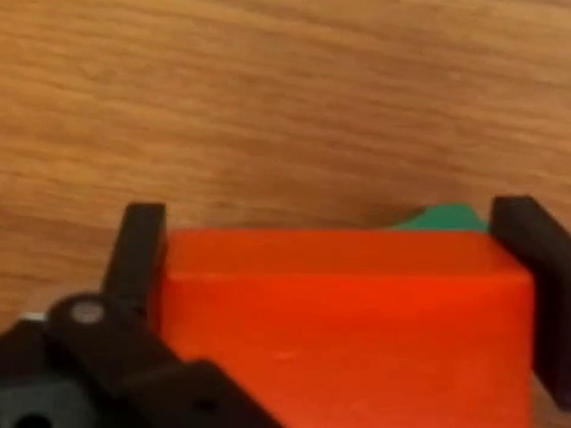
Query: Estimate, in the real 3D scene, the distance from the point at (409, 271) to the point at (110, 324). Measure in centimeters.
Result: 5.4 centimeters
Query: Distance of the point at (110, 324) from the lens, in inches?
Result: 4.6 inches
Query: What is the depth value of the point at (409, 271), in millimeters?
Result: 148 millimeters
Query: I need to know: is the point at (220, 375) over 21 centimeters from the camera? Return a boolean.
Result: false
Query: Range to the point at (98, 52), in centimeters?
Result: 21.1 centimeters
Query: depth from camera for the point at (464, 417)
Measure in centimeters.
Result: 15.1 centimeters
